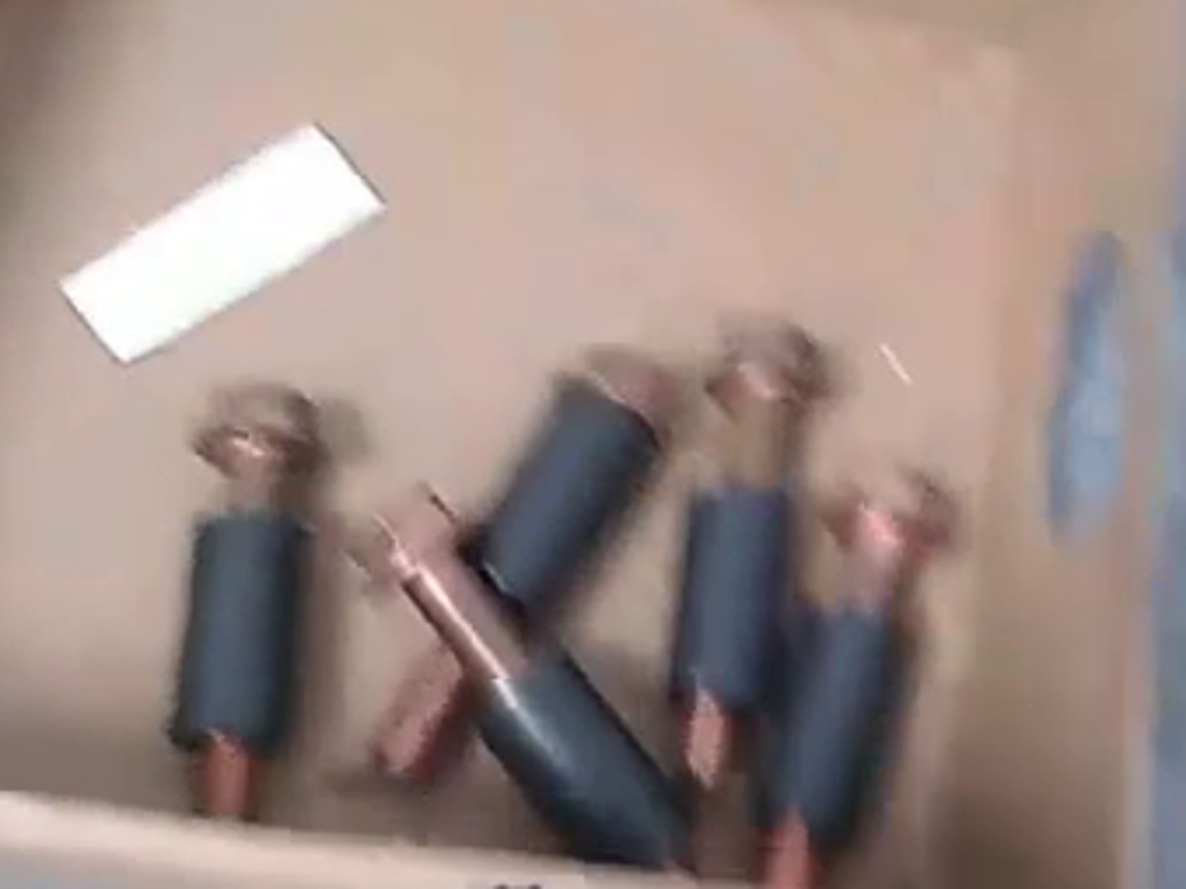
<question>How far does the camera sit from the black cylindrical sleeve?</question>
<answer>24.0 centimetres</answer>
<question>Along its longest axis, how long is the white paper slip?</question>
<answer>5.3 centimetres</answer>
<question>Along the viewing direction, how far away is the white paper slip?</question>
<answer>26.7 centimetres</answer>
